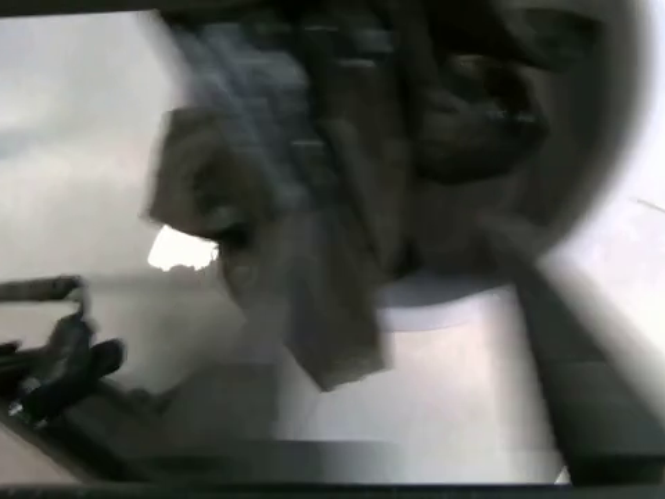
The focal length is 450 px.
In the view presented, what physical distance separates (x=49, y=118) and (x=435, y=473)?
57.6cm

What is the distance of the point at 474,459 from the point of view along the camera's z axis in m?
0.409

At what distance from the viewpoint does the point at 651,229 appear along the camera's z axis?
381 mm

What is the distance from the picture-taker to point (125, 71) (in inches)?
20.14

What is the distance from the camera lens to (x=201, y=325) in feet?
1.598

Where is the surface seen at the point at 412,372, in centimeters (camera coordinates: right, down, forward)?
(7.7, 11.8, 42.6)

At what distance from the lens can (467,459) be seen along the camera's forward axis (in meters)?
0.411

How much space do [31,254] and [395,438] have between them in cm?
46.8

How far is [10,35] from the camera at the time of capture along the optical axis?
55.7cm

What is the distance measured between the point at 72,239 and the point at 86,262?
0.034 metres

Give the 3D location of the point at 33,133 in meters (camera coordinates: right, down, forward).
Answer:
(-0.350, -0.136, 0.551)

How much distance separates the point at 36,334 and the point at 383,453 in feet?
1.428

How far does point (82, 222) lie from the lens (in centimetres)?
53.4

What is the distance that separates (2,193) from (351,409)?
0.490 metres

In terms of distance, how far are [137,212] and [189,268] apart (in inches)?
3.50

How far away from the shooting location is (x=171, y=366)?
1.612 ft

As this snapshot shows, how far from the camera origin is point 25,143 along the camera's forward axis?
21.86 inches

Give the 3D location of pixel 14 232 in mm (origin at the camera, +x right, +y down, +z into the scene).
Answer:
(-377, -21, 560)
